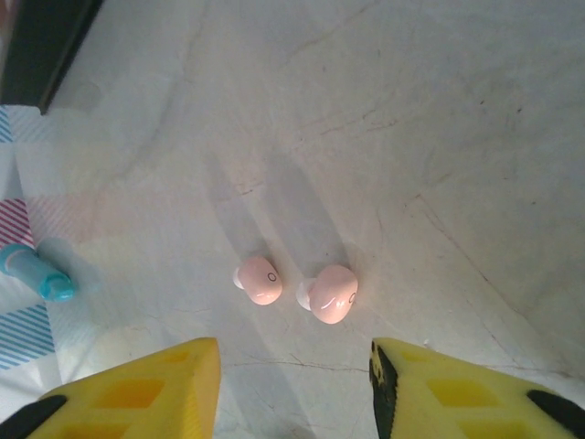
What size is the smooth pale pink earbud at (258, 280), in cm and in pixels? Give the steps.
Physical size: about 2.1 cm
Edges: (243, 264), (277, 299)
Size in the image = sqrt((277 - 243)^2 + (299 - 264)^2) = 49 px
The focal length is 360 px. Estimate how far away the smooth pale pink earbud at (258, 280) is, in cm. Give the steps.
Depth = focal length * physical size / size in the image = 360 * 2.1 / 49 = 15.4 cm
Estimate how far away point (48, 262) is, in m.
0.474
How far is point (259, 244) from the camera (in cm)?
16.5
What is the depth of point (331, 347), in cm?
14.4
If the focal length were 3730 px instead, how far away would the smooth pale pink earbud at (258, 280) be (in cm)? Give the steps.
Depth = focal length * physical size / size in the image = 3730 * 2.1 / 49 = 159.9 cm
